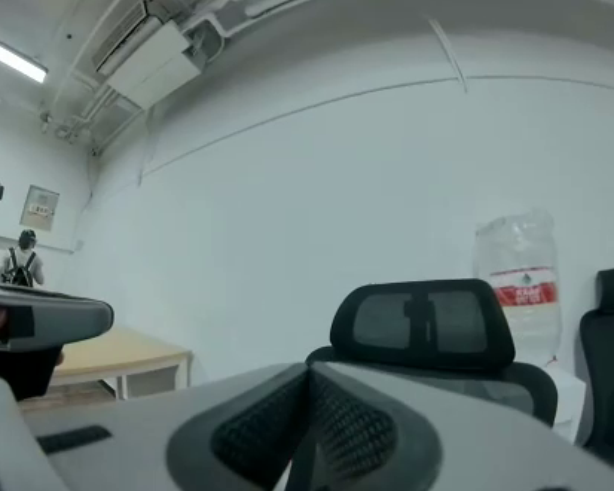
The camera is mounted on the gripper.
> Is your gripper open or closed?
My gripper looks closed, with its two fingertips meeting.
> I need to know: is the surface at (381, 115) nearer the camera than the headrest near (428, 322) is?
no
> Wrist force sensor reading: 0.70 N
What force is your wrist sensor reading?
My wrist force sensor reads 0.70 N.
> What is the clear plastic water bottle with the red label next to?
a black office chair
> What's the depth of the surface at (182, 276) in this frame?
1197 millimeters
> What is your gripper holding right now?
My gripper isn't holding anything.
